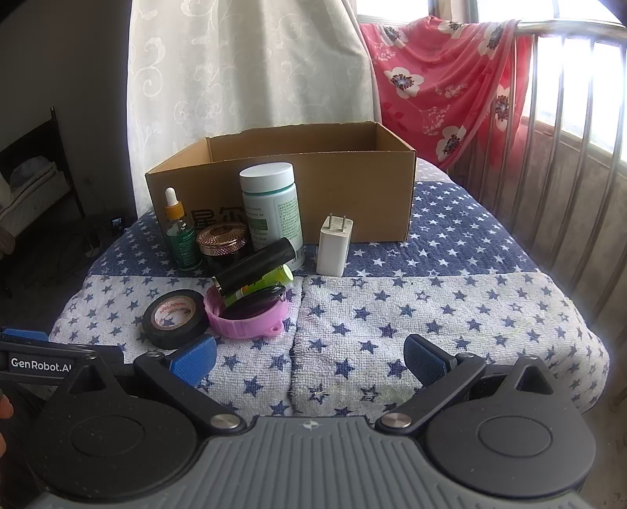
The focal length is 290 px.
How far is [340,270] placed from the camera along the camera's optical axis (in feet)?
0.92

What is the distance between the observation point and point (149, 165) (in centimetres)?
52.8

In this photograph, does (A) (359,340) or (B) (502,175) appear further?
(B) (502,175)

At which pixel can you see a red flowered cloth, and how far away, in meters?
[443, 86], 1.085 meters

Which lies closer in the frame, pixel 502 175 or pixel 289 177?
pixel 289 177

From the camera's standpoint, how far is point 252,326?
0.21 m

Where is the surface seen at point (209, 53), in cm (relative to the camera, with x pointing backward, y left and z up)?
(-56.5, 26.1, 54.4)

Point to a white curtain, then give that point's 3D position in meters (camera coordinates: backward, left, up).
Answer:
(243, 78), at (-0.863, 0.241, 0.665)

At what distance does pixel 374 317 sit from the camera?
0.23 meters

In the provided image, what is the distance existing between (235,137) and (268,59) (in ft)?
2.10

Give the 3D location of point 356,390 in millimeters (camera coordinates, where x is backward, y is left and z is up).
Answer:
(-180, -30, -82)

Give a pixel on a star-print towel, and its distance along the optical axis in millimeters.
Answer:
(431, 313), 230 millimeters

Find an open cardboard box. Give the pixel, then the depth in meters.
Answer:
(345,195), 0.298 meters

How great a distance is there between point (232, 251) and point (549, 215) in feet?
3.34

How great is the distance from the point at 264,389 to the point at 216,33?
2.705ft

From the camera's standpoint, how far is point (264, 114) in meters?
0.96

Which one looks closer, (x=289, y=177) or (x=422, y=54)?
(x=289, y=177)

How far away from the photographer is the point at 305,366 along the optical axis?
0.639 ft

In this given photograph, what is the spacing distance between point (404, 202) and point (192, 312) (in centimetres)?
23.9

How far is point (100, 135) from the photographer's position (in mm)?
1470

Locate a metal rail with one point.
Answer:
(572, 29)

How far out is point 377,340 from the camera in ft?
0.70
